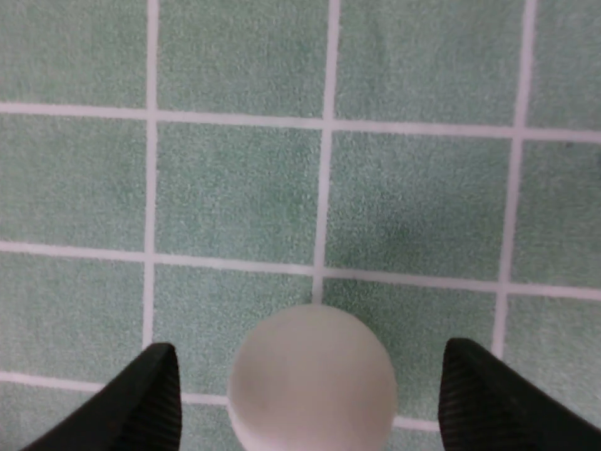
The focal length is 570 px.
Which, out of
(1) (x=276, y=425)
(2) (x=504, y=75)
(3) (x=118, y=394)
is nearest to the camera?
(3) (x=118, y=394)

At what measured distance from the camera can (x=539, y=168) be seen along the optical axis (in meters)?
0.146

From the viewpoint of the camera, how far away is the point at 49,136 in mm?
159

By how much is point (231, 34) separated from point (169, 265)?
2.55 inches

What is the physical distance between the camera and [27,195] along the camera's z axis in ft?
0.531

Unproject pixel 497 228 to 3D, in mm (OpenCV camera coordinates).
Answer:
(51, 1, 148)

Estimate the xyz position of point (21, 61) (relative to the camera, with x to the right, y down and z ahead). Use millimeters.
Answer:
(-77, -46, 158)

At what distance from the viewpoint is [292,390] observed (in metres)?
0.121

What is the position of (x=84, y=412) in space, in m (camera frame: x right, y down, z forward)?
(-0.033, 0.029, 0.087)

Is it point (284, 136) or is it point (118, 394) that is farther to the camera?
point (284, 136)

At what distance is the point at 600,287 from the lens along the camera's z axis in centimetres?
14.7

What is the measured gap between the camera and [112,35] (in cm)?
15.4

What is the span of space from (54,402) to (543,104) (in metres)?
0.159

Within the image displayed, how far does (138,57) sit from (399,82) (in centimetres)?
7.0

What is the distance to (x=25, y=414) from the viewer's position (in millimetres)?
169

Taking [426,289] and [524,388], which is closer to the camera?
[524,388]

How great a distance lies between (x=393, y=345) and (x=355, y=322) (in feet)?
0.076

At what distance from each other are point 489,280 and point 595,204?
32 mm

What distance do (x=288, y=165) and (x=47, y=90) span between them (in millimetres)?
70

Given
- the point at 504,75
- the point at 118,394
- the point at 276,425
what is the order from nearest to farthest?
the point at 118,394 < the point at 276,425 < the point at 504,75

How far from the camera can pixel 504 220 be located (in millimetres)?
148

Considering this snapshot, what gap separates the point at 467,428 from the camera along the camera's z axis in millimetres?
102
